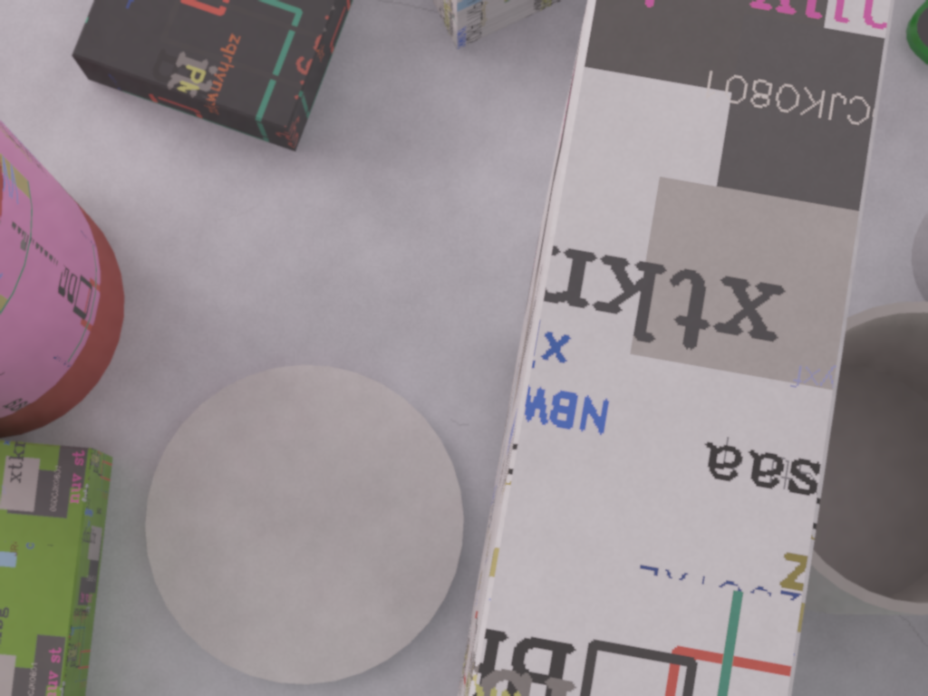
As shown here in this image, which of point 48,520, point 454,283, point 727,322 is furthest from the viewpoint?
point 454,283

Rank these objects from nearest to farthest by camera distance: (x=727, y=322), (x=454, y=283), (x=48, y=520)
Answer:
(x=727, y=322) < (x=48, y=520) < (x=454, y=283)

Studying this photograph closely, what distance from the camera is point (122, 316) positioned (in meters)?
0.57

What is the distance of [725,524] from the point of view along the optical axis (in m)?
0.30

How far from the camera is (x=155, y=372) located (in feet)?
1.88

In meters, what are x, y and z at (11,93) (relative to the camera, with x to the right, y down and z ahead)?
(-0.153, -0.086, 0.587)

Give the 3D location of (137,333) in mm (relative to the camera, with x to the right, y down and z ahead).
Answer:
(-108, -5, 575)

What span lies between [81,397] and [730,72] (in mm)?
318

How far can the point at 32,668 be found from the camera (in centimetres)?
52.5

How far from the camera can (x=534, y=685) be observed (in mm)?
292

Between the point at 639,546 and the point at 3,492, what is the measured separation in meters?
0.29

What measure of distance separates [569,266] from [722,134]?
0.04 m

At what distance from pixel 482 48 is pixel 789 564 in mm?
329

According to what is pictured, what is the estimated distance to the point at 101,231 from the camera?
1.880 feet

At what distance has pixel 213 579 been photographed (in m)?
0.56

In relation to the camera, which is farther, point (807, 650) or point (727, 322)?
point (807, 650)

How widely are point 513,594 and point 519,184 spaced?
0.998ft

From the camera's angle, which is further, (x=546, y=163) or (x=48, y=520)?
(x=546, y=163)

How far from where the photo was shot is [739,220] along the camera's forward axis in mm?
304

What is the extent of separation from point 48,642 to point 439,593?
123 millimetres

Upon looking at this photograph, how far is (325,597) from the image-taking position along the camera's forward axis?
21.97 inches

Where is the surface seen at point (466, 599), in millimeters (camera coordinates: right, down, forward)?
(1, 81, 562)
